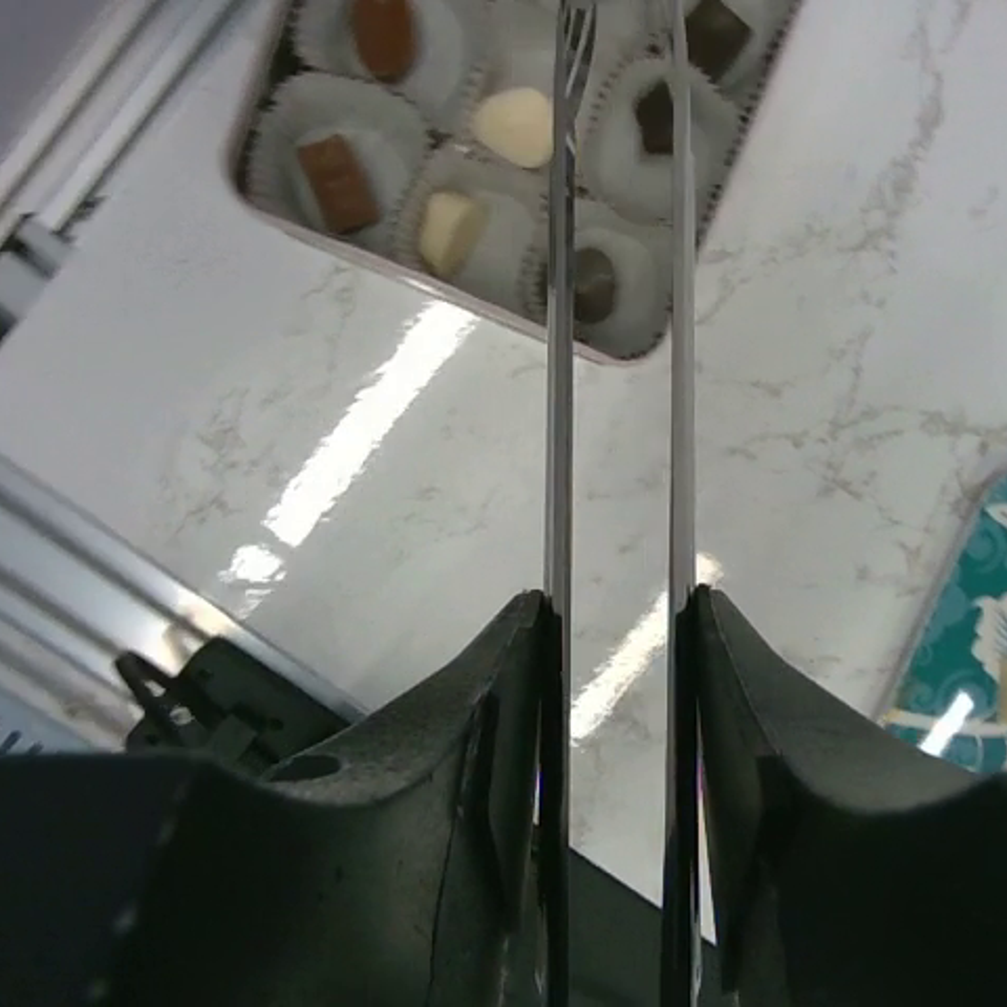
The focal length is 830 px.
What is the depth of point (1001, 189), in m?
0.40
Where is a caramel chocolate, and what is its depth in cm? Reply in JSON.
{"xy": [332, 168], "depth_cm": 33.3}
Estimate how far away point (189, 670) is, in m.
0.38
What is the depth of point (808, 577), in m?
0.42
